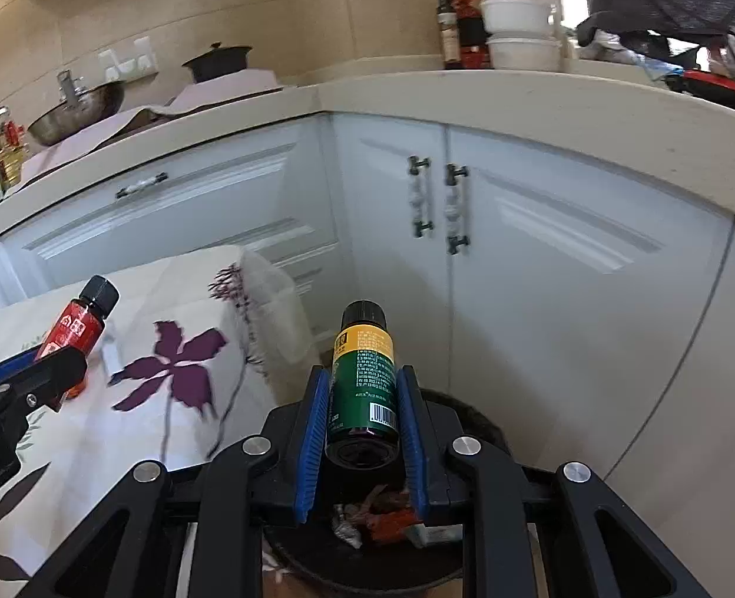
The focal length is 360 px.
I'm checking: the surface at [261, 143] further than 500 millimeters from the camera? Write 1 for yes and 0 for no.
1
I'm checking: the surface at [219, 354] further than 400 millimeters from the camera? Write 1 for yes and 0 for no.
0
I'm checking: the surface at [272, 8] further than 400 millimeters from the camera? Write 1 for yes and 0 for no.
1
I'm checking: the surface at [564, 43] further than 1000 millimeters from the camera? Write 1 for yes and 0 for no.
0
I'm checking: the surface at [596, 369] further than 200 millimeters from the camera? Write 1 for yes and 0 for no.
1
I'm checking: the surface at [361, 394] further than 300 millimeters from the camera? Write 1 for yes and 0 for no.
0
